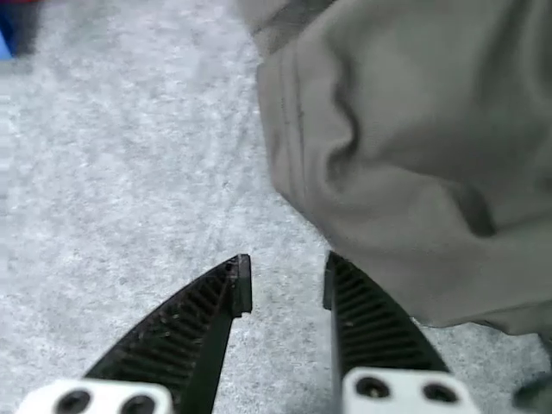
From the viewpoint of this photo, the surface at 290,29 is 0.182 metres away.
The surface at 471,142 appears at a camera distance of 0.181 metres.
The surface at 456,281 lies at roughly 0.198 metres from the camera.
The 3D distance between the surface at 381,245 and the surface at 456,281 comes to 0.042 metres.
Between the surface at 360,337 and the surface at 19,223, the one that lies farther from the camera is the surface at 19,223.
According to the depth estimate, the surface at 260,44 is 0.184 metres from the camera.
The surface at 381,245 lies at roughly 0.196 metres from the camera.
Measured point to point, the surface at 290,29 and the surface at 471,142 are 0.098 metres apart.
